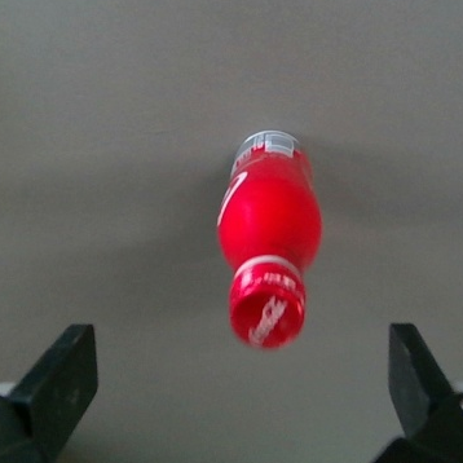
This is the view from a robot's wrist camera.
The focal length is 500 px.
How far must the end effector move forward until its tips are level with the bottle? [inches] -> The bottle: 2.1 inches.
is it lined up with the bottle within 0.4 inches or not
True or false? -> false
